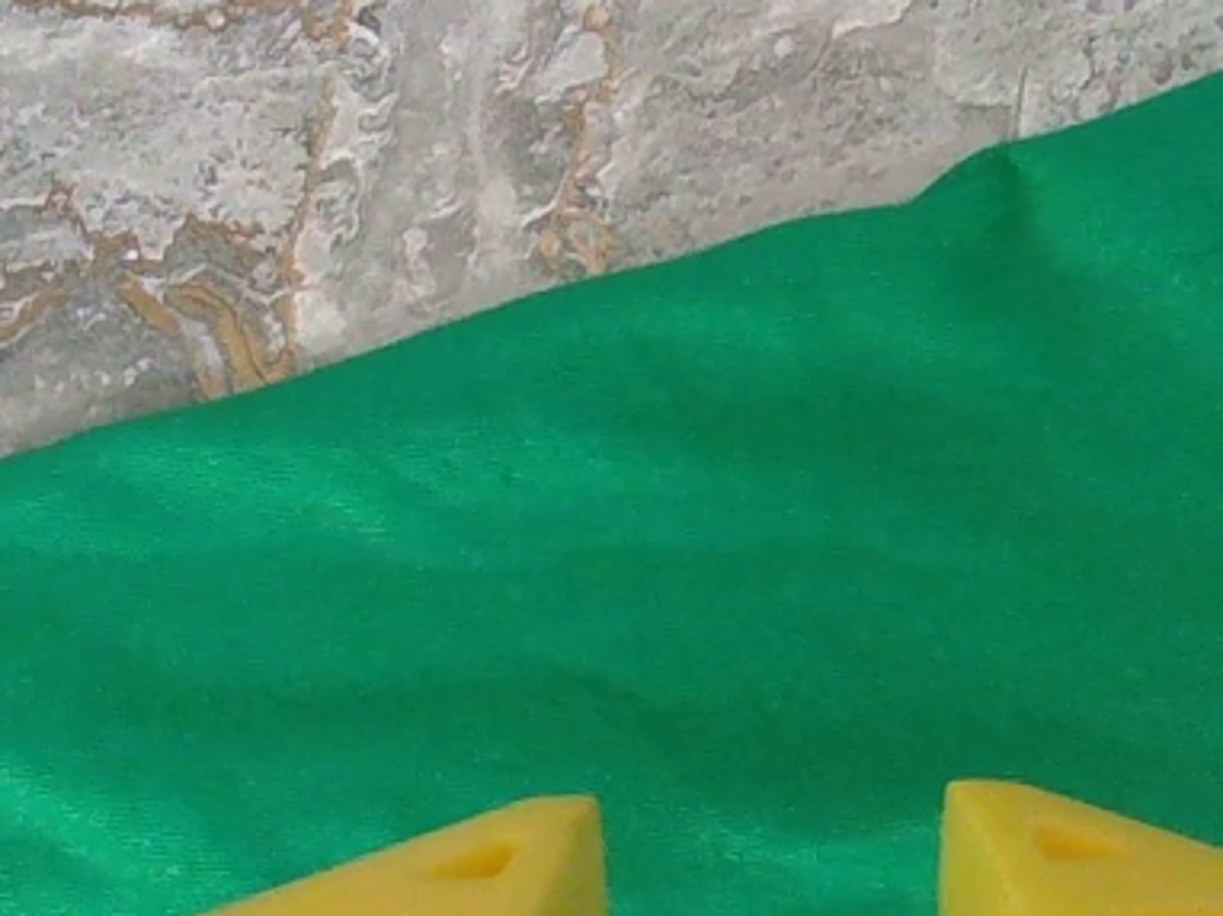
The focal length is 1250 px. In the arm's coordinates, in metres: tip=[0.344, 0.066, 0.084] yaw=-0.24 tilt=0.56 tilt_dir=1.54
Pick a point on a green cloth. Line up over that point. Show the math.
Green cloth: at (1134, 472)
Going straight down, the gripper lands at: (838, 708)
Gap right in the picture ~ 0.038 m
Gap up in the picture ~ 0.029 m
Picture right, in the arm's axes = (cos(yaw), sin(yaw)) = (cos(-0.24), sin(-0.24)) = (0.971, -0.238)
Picture up, in the arm's axes = (-sin(yaw), cos(yaw)) = (0.238, 0.971)
Move = gap right * picture right + gap up * picture up = 0.038 * (0.971, -0.238) + 0.029 * (0.238, 0.971) = (0.044, 0.019) m
Target = tip + move = (0.344, 0.066) + (0.044, 0.019) = (0.388, 0.085) m
Length of the move = sqrt(0.044**2 + 0.019**2) = 0.048 m
Lined up before the move (within 0.02 m)? 0.048 >= 0.02, so no
